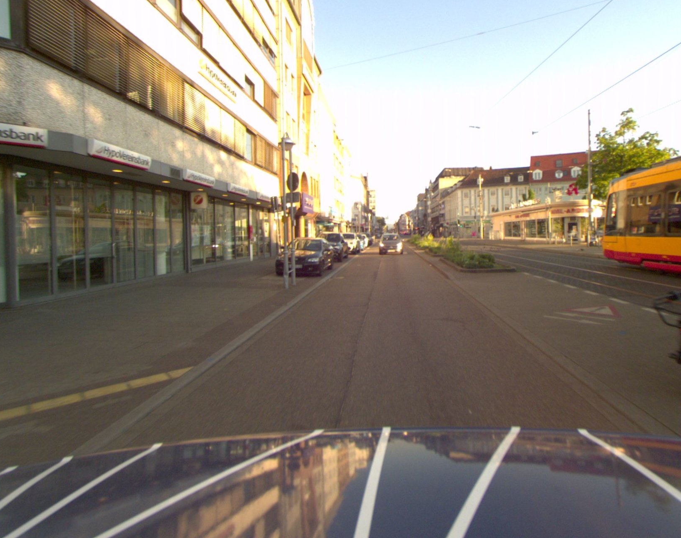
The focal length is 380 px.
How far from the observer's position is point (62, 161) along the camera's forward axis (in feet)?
26.0

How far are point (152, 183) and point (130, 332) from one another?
5.63 meters

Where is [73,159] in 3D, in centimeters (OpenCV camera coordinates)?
(-499, -212, 780)

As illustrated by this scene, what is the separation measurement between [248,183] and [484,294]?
13.6 metres

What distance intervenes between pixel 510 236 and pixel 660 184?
40.4 m

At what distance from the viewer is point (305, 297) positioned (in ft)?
34.1

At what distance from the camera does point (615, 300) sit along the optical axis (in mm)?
7348

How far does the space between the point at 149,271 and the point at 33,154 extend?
6.12 meters

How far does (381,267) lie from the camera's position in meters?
17.9

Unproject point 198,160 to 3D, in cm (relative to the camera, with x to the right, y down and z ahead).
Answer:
(-500, -394, 1417)

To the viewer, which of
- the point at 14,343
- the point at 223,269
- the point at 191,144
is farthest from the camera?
the point at 223,269

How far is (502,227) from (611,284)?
1791 inches

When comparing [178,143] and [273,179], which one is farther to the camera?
[273,179]

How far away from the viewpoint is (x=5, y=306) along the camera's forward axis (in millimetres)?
8339

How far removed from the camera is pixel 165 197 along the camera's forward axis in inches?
570

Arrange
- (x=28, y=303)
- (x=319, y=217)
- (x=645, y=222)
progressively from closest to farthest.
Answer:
(x=28, y=303)
(x=645, y=222)
(x=319, y=217)

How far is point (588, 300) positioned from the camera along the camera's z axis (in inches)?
298

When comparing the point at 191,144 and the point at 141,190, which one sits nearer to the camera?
the point at 141,190

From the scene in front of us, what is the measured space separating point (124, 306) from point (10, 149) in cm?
368

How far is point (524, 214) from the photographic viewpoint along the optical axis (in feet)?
138

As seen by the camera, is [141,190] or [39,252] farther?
[141,190]

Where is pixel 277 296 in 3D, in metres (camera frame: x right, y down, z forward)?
(-1.59, 0.69, 10.57)

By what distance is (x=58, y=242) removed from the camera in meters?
9.69
